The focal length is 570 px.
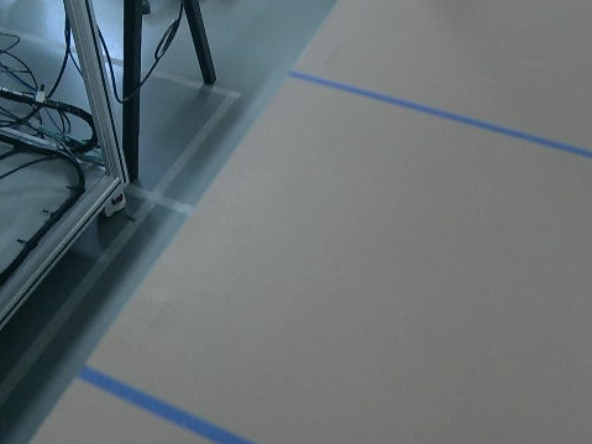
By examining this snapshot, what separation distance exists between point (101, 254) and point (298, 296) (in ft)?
3.50

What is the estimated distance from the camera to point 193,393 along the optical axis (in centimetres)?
42.9

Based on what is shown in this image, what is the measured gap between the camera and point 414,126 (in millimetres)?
649

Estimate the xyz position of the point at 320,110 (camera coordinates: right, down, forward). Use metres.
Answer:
(0.028, -0.127, 0.658)

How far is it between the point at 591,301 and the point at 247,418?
1.018ft

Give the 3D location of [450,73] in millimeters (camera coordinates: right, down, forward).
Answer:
(189, -183, 717)

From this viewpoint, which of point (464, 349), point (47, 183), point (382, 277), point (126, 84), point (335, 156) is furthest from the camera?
point (126, 84)

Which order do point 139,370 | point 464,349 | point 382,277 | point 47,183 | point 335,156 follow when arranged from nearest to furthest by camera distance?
1. point 139,370
2. point 464,349
3. point 382,277
4. point 335,156
5. point 47,183

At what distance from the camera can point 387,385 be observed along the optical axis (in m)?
0.44

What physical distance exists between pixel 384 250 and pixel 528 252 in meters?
0.13

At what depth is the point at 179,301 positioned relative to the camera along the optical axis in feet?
1.58

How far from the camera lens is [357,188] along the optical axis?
58.1 cm

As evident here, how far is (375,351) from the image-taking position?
1.518 feet

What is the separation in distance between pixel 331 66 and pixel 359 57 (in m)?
0.04

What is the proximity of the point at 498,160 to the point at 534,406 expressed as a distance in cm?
27.3

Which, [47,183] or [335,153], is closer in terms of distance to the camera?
[335,153]

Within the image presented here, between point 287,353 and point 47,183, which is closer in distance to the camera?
point 287,353

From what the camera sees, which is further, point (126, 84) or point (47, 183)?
point (126, 84)

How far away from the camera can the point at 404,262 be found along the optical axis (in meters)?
0.52

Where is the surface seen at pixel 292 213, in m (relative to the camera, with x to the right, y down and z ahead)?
(-0.004, -0.008, 0.554)

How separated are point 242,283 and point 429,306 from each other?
0.16 metres

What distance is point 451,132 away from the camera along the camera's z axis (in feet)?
2.11

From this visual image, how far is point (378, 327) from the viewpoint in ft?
1.57
